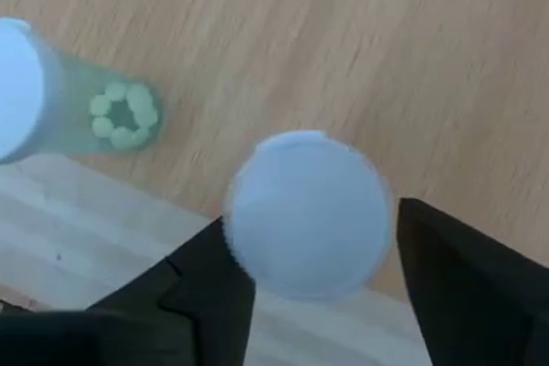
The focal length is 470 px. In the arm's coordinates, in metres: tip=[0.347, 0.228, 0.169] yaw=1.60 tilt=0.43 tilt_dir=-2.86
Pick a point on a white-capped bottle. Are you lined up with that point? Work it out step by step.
White-capped bottle: pixel (306, 218)
Spot straight below the gripper: (327, 221)
Error right in the image ≈ -0.002 m
Error up in the image ≈ 0.004 m
Image right, in the arm's axes = (cos(yaw), sin(yaw)) = (cos(1.60), sin(1.60)) = (-0.029, 1.000)
Image up, in the arm's axes = (-sin(yaw), cos(yaw)) = (-1.000, -0.029)
Move = error right · image right + error up · image up = -0.002 · (-0.029, 1.000) + 0.004 · (-1.000, -0.029) = (-0.004, -0.002) m
Goal = tip + move = (0.347, 0.228) + (-0.004, -0.002) = (0.343, 0.226) m
Length of the move = √((-0.004)² + (-0.002)²) = 0.004 m
Lined up (within 0.02 m)? 0.004 < 0.02, so yes
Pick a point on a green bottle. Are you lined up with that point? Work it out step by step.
Green bottle: pixel (13, 100)
Spot straight below the gripper: (327, 221)
Error right in the image ≈ -0.052 m
Error up in the image ≈ 0.025 m
Image right, in the arm's axes = (cos(yaw), sin(yaw)) = (cos(1.60), sin(1.60)) = (-0.029, 1.000)
Image up, in the arm's axes = (-sin(yaw), cos(yaw)) = (-1.000, -0.029)
Move = error right · image right + error up · image up = -0.052 · (-0.029, 1.000) + 0.025 · (-1.000, -0.029) = (-0.023, -0.053) m
Goal = tip + move = (0.347, 0.228) + (-0.023, -0.053) = (0.324, 0.175) m
Length of the move = √((-0.023)² + (-0.053)²) = 0.058 m
Lined up (within 0.02 m)? 0.058 ≥ 0.02, so no
